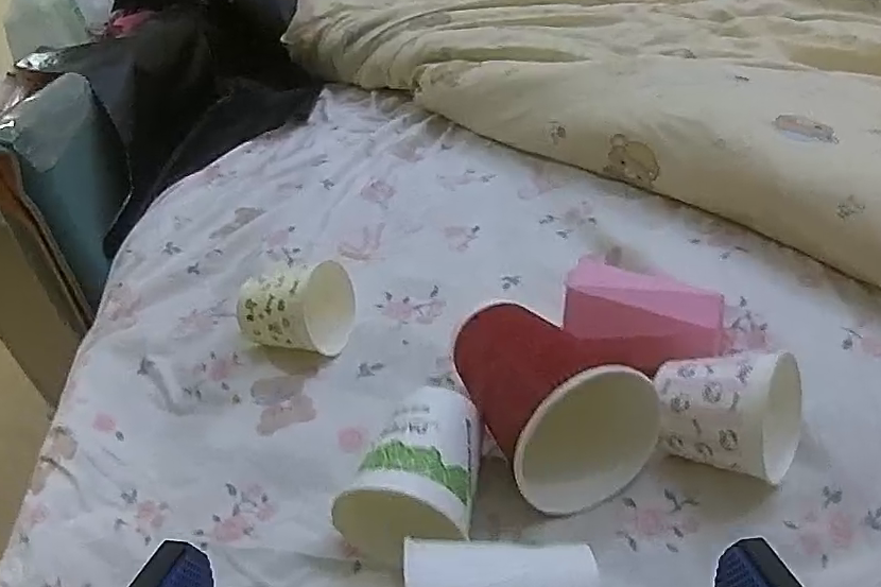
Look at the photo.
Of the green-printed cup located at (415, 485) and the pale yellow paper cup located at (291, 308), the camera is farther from the pale yellow paper cup.
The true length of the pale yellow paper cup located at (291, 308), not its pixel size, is 3.5 in.
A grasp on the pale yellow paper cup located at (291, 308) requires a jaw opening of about 2.3 in.
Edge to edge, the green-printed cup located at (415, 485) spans 2.3 in.
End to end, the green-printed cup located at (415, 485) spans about 3.9 in.
